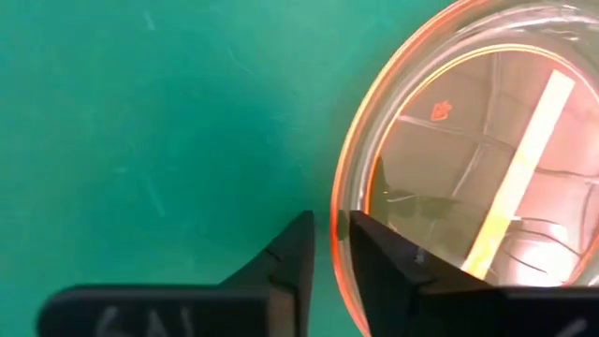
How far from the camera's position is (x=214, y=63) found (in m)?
0.096

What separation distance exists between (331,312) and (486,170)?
8.2 centimetres

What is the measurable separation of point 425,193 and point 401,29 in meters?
0.060

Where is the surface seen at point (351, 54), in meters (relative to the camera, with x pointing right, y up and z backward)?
(0.017, 0.040, -0.105)

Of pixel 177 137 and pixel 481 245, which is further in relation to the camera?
pixel 481 245

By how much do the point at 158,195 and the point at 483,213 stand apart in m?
0.122

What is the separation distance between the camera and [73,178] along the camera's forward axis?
0.306 ft

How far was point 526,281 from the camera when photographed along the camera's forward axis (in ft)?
0.434

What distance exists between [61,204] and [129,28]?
5.8 centimetres

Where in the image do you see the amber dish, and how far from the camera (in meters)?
(477, 178), 0.119 meters

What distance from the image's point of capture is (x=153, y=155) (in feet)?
0.318

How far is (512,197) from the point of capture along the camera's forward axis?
12.4 centimetres

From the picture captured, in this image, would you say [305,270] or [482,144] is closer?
[305,270]

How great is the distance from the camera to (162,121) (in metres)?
0.096

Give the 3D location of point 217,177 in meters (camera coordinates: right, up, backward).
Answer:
(-0.028, -0.003, -0.102)

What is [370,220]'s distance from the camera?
0.097 metres

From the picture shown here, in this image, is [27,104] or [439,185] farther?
[439,185]

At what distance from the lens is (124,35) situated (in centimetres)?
9.0
